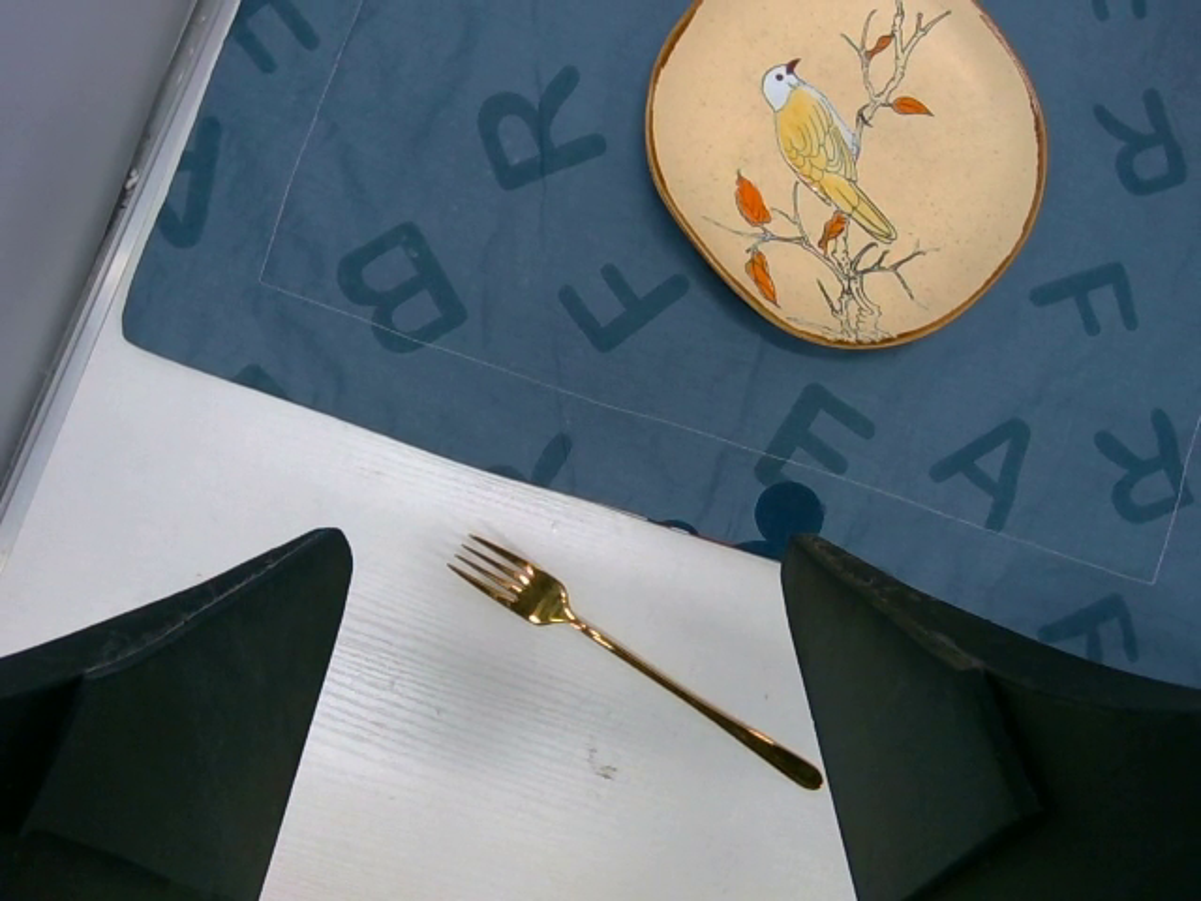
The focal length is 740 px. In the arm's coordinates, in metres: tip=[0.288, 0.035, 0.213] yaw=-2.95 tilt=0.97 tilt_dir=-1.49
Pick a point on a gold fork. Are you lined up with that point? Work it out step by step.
Gold fork: at (511, 580)
Spot straight below the gripper: (516, 533)
Offset right in the image: about -0.002 m
Offset up in the image: about -0.023 m
Image right, in the arm's axes = (cos(yaw), sin(yaw)) = (cos(-2.95), sin(-2.95)) = (-0.982, -0.190)
Image up, in the arm's axes = (-sin(yaw), cos(yaw)) = (0.190, -0.982)
Move = offset right * image right + offset up * image up = -0.002 * (-0.982, -0.190) + (-0.023) * (0.190, -0.982) = (-0.002, 0.023) m
New position = tip + move = (0.288, 0.035) + (-0.002, 0.023) = (0.286, 0.058) m
Distance to move = sqrt((-0.002)^2 + 0.023^2) = 0.023 m
Lined up (within 0.02 m)? 0.023 >= 0.02, so no
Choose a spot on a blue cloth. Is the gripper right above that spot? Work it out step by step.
Blue cloth: at (419, 243)
Spot straight below the gripper: (516, 533)
Offset right in the image: about -0.047 m
Offset up in the image: about 0.135 m
Image right, in the arm's axes = (cos(yaw), sin(yaw)) = (cos(-2.95), sin(-2.95)) = (-0.982, -0.190)
Image up, in the arm's axes = (-sin(yaw), cos(yaw)) = (0.190, -0.982)
Move = offset right * image right + offset up * image up = -0.047 * (-0.982, -0.190) + 0.135 * (0.190, -0.982) = (0.072, -0.124) m
New position = tip + move = (0.288, 0.035) + (0.072, -0.124) = (0.360, -0.089) m
Distance to move = sqrt(0.072^2 + (-0.124)^2) = 0.143 m
Lined up (within 0.02 m)? 0.143 >= 0.02, so no
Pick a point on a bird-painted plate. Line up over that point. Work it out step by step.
Bird-painted plate: at (849, 149)
Spot straight below the gripper: (516, 533)
Offset right in the image: about 0.163 m
Offset up in the image: about 0.190 m
Image right, in the arm's axes = (cos(yaw), sin(yaw)) = (cos(-2.95), sin(-2.95)) = (-0.982, -0.190)
Image up, in the arm's axes = (-sin(yaw), cos(yaw)) = (0.190, -0.982)
Move = offset right * image right + offset up * image up = 0.163 * (-0.982, -0.190) + 0.190 * (0.190, -0.982) = (-0.124, -0.218) m
New position = tip + move = (0.288, 0.035) + (-0.124, -0.218) = (0.164, -0.183) m
Distance to move = sqrt((-0.124)^2 + (-0.218)^2) = 0.251 m
Lined up before moving (within 0.02 m)? 0.251 >= 0.02, so no
